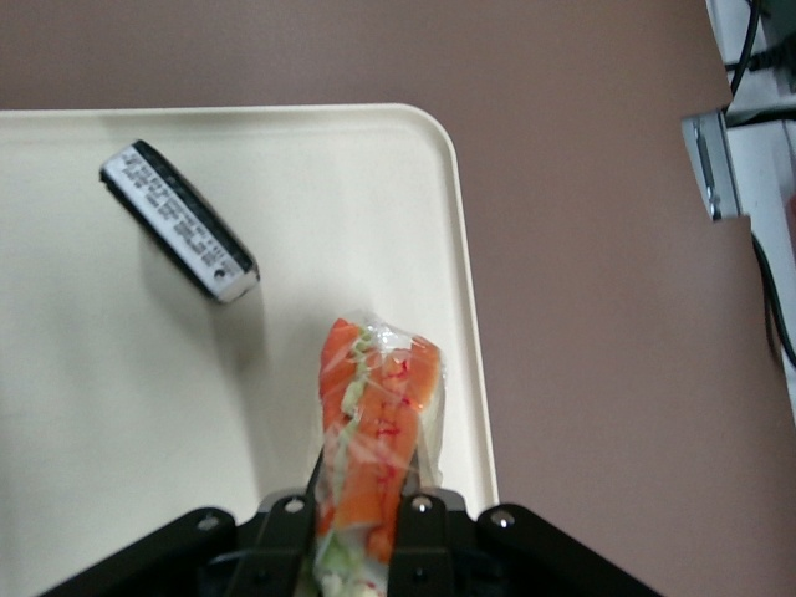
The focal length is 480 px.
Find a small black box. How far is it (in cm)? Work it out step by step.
Location: (179, 224)
Endpoints: (158, 243), (204, 201)
Size in pixels = sqrt((204 - 158)**2 + (243 - 201)**2) = 62 px
Actual size ~ 2.7 cm
Distance from the camera = focal length * actual size / size in pixels = 480 * 2.7 / 62 = 20.9 cm
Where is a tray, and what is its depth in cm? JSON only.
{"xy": [76, 411], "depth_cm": 24.1}
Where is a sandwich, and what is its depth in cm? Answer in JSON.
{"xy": [374, 429], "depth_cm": 14.1}
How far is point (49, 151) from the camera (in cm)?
24.2
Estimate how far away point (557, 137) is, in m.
0.317
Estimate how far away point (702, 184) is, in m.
0.346
